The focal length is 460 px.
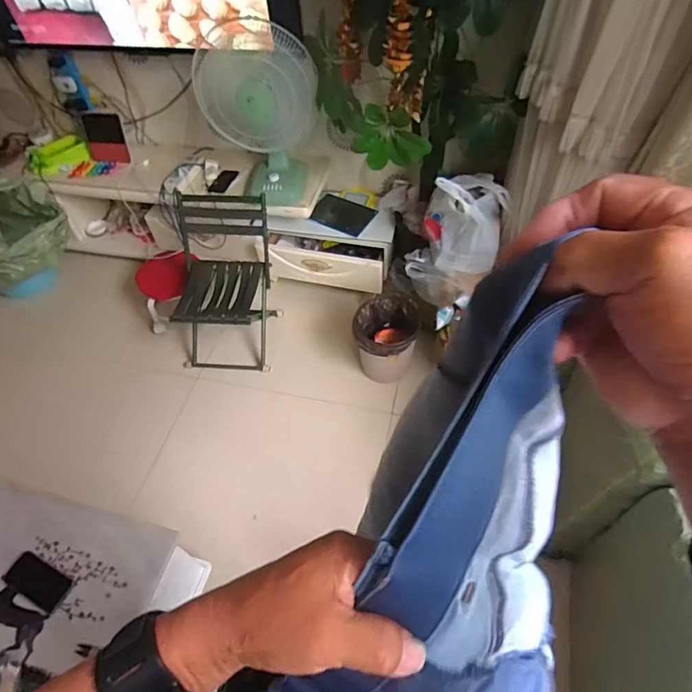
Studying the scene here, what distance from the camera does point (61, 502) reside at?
1185 millimetres

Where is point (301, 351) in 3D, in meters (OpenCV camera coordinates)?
(-0.190, 0.024, 1.963)

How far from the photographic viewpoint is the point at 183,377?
1.900 meters

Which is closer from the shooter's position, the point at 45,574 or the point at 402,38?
the point at 45,574

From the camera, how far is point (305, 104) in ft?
5.448

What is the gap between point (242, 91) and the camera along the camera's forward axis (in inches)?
62.62

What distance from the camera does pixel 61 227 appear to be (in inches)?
82.97

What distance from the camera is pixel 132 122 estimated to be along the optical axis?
85.79 inches

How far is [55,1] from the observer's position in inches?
68.15

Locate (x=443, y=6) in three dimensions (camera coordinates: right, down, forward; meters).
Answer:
(0.258, -0.900, 1.244)

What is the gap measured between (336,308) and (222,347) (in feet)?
1.714

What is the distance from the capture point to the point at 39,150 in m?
2.065

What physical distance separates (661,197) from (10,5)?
2.413 meters

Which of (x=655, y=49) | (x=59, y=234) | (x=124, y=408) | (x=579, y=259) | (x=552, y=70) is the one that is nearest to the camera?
(x=579, y=259)

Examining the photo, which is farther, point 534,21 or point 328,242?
point 328,242

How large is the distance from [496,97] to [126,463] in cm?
177.5

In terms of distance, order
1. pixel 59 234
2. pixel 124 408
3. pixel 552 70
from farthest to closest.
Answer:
1. pixel 59 234
2. pixel 124 408
3. pixel 552 70

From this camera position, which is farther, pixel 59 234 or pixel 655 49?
pixel 59 234

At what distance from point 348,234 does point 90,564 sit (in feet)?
5.250

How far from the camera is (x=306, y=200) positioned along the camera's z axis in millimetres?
1943

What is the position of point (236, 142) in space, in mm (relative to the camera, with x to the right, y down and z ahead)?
(-469, -865, 1975)

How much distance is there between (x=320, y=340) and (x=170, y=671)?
5.734 feet

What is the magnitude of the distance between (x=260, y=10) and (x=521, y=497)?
1.797 meters
